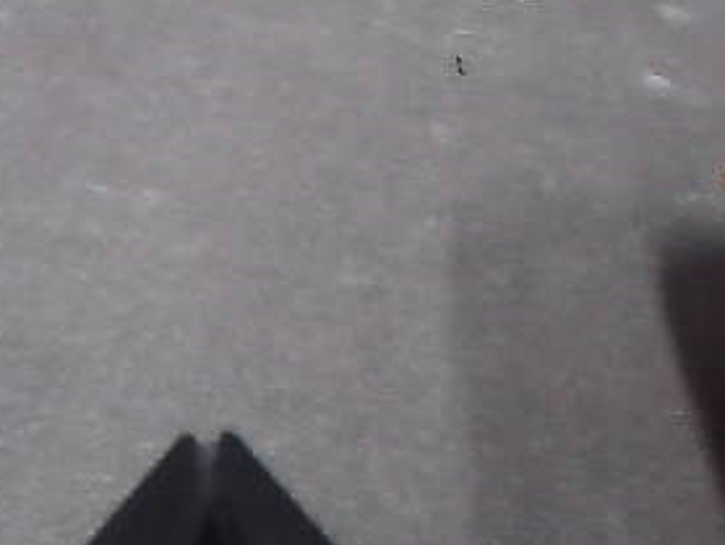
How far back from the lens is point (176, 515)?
Approximately 4.2in.

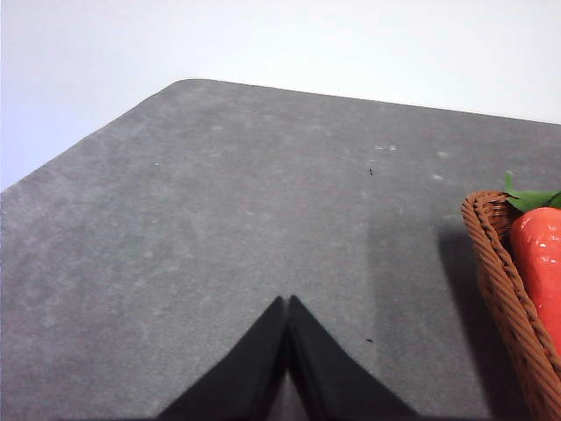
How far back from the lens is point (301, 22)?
Approximately 26.6in.

